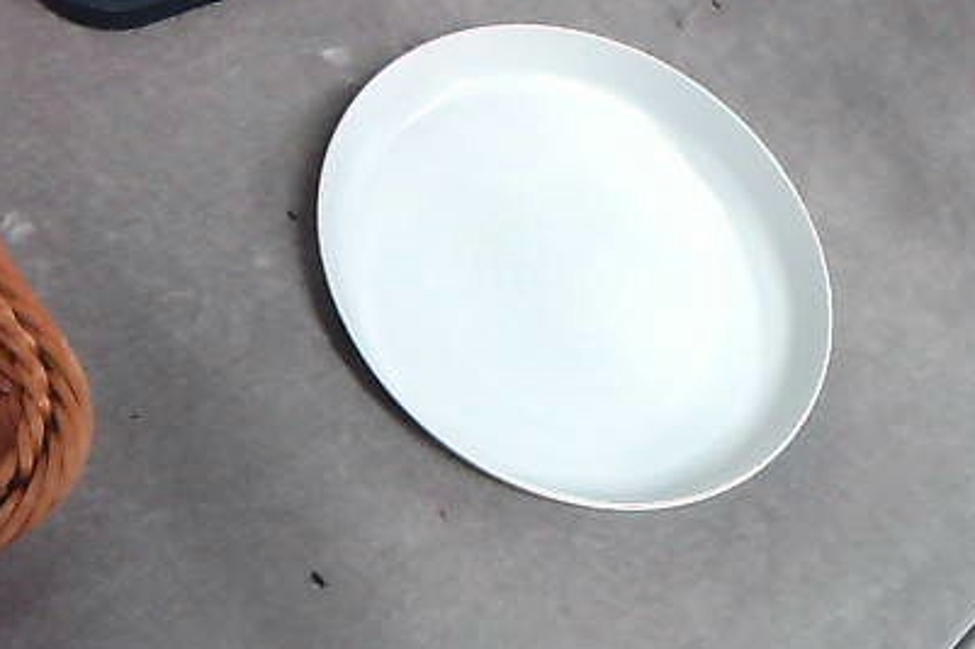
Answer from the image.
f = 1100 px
the plate at 570,266 width (real): 18.8 centimeters
sensor-to-plate at 570,266 distance: 39.2 centimeters
